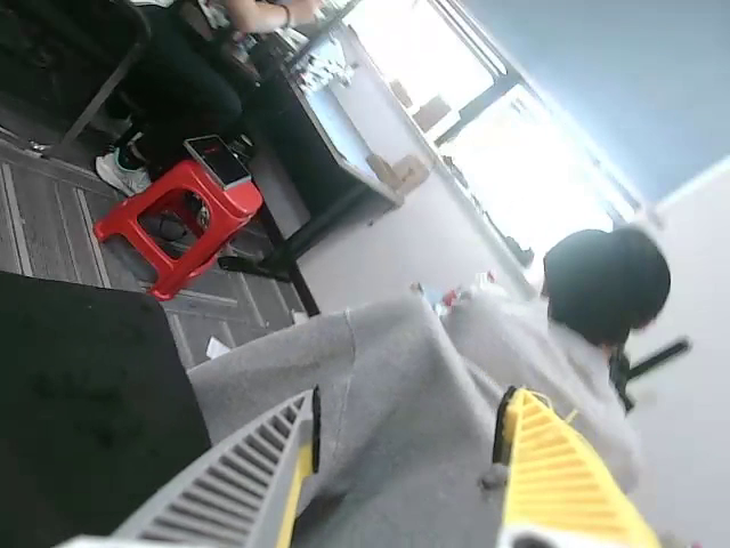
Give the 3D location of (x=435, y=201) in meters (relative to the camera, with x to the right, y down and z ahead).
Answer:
(0.301, -0.248, 1.871)

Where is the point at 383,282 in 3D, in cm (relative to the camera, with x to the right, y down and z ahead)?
(11.8, 4.6, 191.8)

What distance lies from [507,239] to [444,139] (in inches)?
17.43

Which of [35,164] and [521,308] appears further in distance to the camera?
[35,164]

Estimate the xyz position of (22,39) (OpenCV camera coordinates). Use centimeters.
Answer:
(-85.8, -60.0, 134.4)

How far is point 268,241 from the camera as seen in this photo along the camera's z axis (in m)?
2.002

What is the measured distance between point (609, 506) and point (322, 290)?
1946 mm

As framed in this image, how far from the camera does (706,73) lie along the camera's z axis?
1.694 m

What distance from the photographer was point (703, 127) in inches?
65.84

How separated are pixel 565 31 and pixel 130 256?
1673 mm

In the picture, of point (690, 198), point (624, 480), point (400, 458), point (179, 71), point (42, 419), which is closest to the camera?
point (42, 419)

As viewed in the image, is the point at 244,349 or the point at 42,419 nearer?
the point at 42,419

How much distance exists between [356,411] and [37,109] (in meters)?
1.317

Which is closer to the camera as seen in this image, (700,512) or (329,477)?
(329,477)

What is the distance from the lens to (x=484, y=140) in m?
1.918

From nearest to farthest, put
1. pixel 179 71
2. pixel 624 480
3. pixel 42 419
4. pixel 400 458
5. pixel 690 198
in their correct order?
pixel 42 419 < pixel 400 458 < pixel 624 480 < pixel 179 71 < pixel 690 198

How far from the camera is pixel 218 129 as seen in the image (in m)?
1.439

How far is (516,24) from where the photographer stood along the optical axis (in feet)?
6.398

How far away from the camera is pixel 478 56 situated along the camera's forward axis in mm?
1912

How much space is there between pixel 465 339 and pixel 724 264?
1241 millimetres

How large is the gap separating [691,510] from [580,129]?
1.233 metres

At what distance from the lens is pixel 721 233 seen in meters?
1.597

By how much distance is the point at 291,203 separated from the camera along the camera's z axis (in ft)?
6.430
